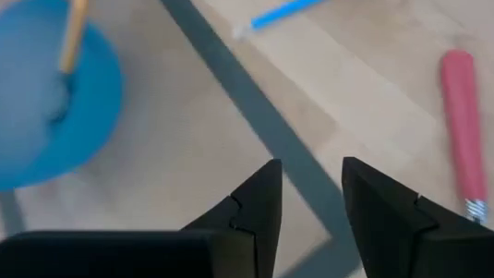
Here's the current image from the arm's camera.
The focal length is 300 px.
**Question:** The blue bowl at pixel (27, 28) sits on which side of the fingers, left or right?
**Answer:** left

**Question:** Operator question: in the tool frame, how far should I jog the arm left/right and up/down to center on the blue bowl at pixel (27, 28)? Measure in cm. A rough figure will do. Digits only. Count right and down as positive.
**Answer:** [-26, -4]

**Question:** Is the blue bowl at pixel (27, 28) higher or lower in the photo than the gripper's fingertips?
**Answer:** higher

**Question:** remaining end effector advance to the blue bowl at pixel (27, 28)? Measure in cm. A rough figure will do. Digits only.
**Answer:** 20

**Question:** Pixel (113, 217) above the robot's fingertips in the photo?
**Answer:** no

